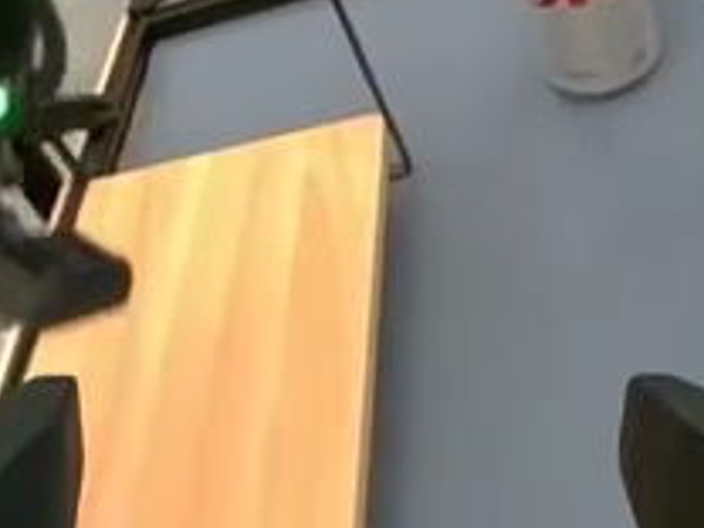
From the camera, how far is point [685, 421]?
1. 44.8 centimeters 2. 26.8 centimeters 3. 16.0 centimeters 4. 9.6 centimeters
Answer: 4.
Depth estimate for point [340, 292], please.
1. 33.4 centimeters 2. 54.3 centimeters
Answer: 2.
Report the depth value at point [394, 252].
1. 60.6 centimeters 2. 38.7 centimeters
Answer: 1.
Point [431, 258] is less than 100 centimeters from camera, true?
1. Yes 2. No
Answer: 1.
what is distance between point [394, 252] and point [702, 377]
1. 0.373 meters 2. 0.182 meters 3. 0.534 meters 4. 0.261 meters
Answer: 2.
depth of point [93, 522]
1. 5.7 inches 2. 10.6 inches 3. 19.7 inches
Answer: 3.
